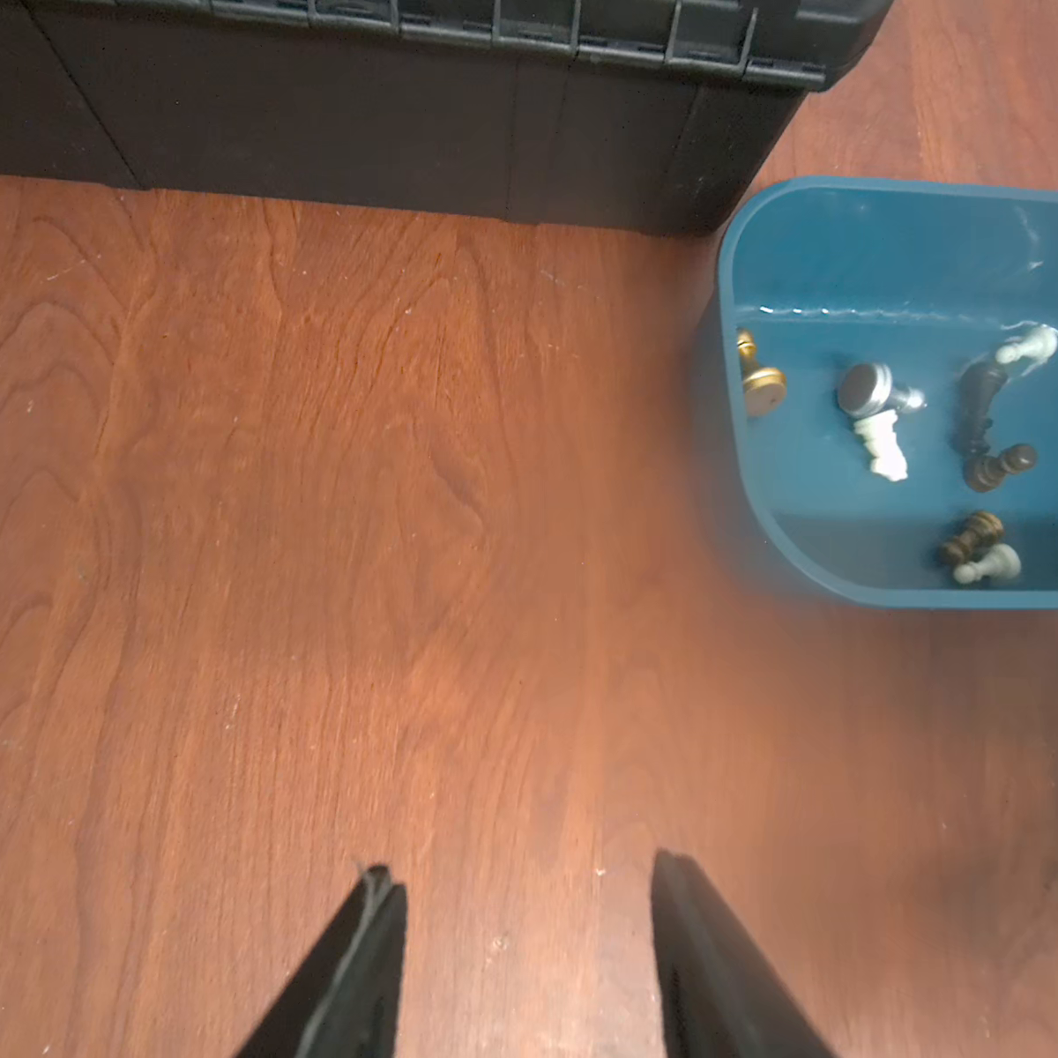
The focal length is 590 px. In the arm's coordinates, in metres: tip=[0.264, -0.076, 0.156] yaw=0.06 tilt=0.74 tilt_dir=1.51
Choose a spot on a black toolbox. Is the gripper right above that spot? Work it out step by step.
Black toolbox: pixel (568, 112)
Going straight down, the gripper lands at: (495, 774)
Gap right in the image ≈ 0.021 m
Gap up in the image ≈ 0.233 m
Image right, in the arm's axes = (cos(yaw), sin(yaw)) = (cos(0.06), sin(0.06)) = (0.998, 0.060)
Image up, in the arm's axes = (-sin(yaw), cos(yaw)) = (-0.060, 0.998)
Move = gap right · image right + gap up · image up = 0.021 · (0.998, 0.060) + 0.233 · (-0.060, 0.998) = (0.007, 0.234) m
New position = tip + move = (0.264, -0.076) + (0.007, 0.234) = (0.271, 0.158) m
Length of the move = √(0.007² + 0.234²) = 0.234 m
Lined up (within 0.02 m)? 0.234 ≥ 0.02, so no
